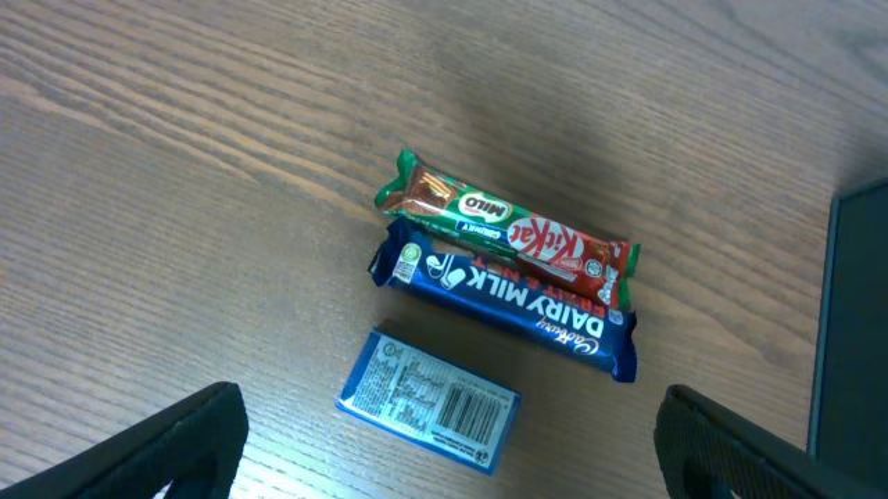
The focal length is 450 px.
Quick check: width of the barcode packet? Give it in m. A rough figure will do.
0.04 metres

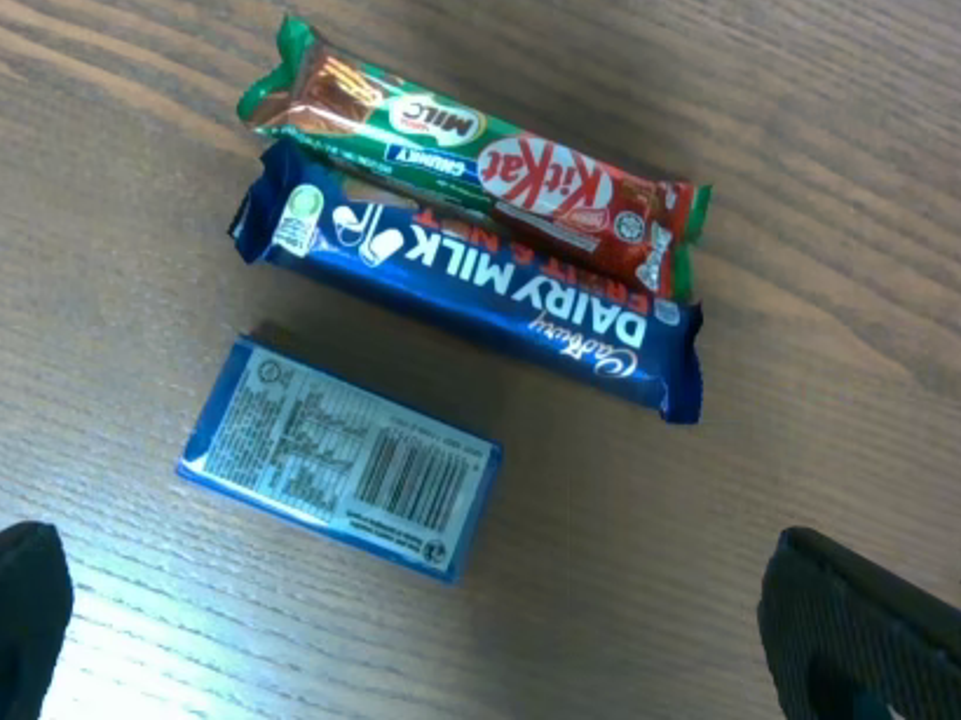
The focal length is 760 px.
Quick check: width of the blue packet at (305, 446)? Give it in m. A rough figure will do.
0.04 metres

